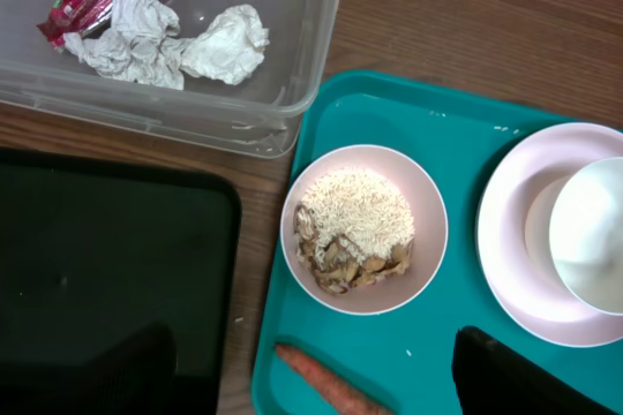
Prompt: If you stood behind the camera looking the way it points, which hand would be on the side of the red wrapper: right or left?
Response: left

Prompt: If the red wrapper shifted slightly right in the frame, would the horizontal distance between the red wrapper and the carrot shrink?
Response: yes

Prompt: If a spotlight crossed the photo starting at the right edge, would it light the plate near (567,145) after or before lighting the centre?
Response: before

